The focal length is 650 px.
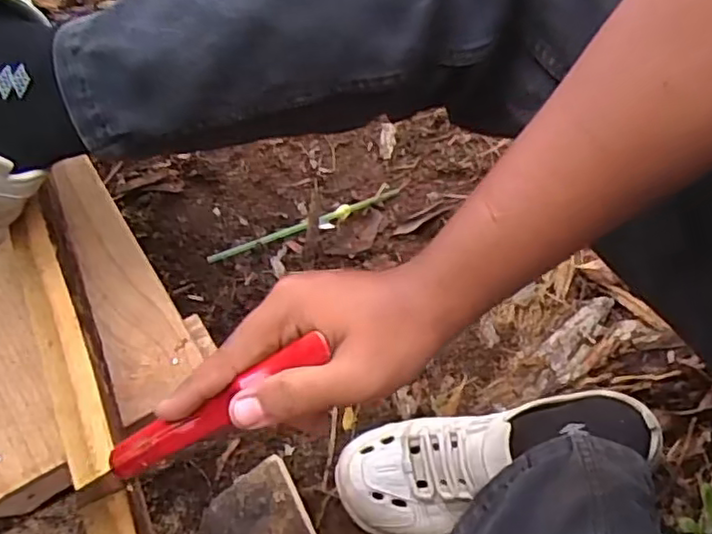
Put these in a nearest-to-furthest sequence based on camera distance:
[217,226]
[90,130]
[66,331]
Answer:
[90,130], [66,331], [217,226]

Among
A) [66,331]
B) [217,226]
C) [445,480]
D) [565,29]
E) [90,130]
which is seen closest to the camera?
[565,29]

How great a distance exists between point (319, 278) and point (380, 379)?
0.197 ft

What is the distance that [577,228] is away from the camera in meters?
0.30

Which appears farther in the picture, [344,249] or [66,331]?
[344,249]

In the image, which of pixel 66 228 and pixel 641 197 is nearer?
pixel 641 197

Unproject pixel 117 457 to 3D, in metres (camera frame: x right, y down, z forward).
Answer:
(-0.127, 0.101, 0.344)

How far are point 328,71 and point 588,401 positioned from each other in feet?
1.17

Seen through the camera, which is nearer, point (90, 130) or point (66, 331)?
point (90, 130)

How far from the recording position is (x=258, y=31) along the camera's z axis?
15.54 inches

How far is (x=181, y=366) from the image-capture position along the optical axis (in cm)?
51.9

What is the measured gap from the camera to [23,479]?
49.1 cm

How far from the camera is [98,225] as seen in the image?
56.5cm

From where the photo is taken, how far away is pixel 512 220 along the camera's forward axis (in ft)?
1.00

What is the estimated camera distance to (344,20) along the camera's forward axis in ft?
1.28

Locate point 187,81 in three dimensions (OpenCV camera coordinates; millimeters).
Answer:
(-107, -118, 411)

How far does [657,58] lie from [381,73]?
0.573 ft

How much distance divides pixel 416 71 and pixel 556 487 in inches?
11.73

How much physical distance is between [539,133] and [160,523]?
493 mm

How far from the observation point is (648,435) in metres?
0.53

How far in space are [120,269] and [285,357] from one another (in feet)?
0.94

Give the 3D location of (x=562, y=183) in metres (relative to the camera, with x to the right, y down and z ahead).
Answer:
(0.095, -0.038, 0.296)

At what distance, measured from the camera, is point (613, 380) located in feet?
2.12
